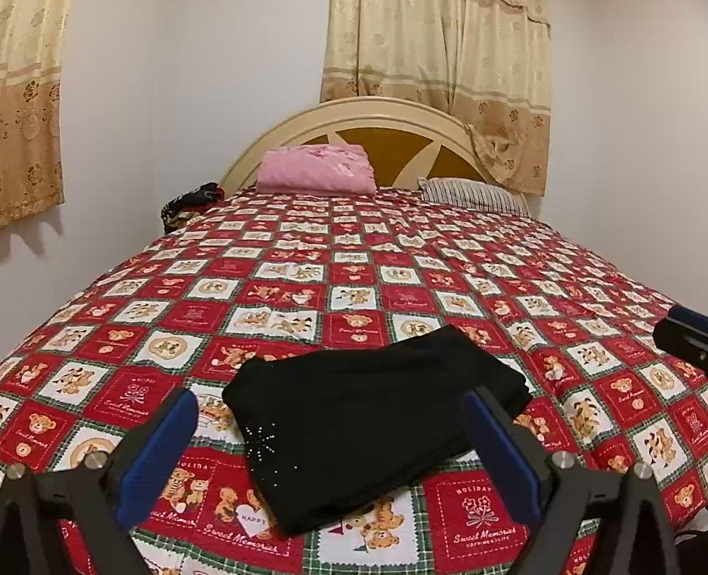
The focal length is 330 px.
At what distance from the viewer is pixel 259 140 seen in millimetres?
1720

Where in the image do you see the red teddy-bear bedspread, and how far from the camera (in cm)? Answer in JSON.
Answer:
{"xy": [392, 274], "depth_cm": 63.5}

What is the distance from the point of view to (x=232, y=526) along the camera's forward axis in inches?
7.27

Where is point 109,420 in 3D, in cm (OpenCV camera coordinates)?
(-24.0, 13.2, 24.1)

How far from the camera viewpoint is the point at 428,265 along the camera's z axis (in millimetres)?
699

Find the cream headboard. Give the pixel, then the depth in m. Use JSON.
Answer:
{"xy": [365, 115], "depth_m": 1.665}

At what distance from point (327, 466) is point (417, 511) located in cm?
8.2

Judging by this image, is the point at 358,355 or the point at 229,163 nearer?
the point at 358,355

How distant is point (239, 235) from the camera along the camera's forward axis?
83.4cm

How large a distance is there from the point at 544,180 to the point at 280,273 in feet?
6.161

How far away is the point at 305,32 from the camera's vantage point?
59.38 inches

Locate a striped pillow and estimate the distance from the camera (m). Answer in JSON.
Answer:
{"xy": [473, 194], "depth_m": 1.543}

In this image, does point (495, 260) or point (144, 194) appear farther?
point (144, 194)

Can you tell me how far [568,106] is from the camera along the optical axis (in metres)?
1.594

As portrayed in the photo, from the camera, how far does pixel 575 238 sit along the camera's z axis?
189.4 cm

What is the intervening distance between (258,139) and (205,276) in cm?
144.7

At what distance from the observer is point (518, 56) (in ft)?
4.891

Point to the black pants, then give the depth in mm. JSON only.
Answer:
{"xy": [370, 413], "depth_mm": 286}

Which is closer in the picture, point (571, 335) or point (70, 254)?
point (571, 335)

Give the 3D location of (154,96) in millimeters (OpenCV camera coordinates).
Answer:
(-1200, -1204, 1514)

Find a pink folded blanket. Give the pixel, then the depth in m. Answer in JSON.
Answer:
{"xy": [317, 169], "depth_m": 1.427}

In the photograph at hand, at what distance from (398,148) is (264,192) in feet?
2.623
